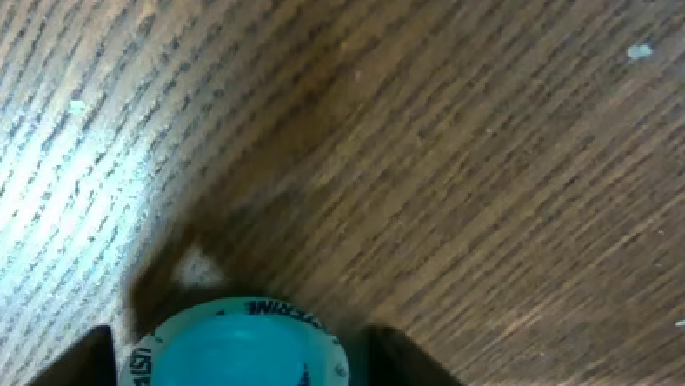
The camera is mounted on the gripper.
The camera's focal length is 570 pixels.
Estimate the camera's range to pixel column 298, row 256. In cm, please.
9.3
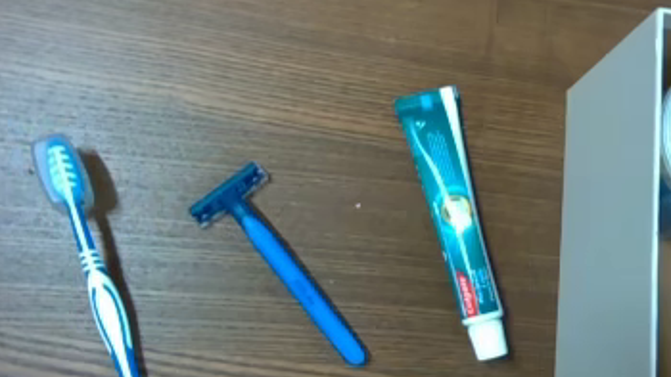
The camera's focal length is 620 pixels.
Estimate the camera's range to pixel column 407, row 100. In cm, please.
33.4
